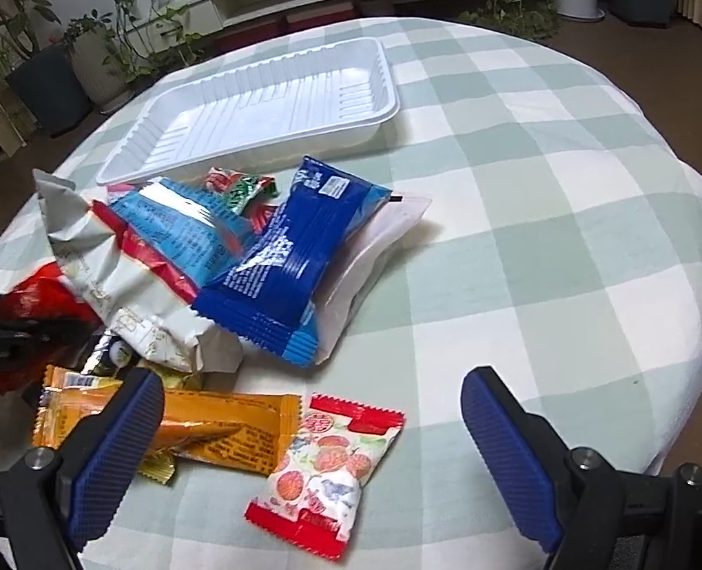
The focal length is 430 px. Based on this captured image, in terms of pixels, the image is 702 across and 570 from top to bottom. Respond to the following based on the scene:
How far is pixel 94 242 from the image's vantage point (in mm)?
205

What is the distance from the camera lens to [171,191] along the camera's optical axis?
24.8 centimetres

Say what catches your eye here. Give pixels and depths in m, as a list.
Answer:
- blue packet [288, 255]: 0.205 m
- red-and-white candy packet [330, 469]: 0.166 m
- orange packet [205, 427]: 0.172 m

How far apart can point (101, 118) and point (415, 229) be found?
96.96 inches

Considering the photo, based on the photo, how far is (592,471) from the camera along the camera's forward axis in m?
0.071

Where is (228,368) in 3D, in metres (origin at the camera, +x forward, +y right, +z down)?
(0.206, -0.062, 0.043)

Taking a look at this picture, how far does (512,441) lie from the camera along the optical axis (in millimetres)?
85

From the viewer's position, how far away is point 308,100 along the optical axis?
0.404 meters

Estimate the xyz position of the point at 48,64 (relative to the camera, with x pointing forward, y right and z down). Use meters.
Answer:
(1.679, -1.676, -1.226)

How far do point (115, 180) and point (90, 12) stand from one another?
2.384 metres

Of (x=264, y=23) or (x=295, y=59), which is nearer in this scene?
(x=295, y=59)

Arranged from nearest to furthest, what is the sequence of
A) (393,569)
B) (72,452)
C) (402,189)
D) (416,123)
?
1. (72,452)
2. (393,569)
3. (402,189)
4. (416,123)

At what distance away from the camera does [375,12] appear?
5.766 ft

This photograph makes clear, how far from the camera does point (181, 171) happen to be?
327 mm

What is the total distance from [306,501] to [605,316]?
167 millimetres

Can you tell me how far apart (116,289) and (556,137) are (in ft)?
1.040

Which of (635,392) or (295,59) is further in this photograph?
(295,59)

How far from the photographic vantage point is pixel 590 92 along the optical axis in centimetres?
31.9
